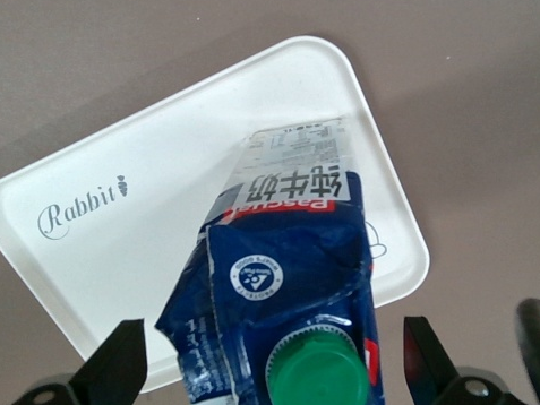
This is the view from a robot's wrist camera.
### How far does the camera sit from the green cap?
11.9cm

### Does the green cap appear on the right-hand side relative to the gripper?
yes

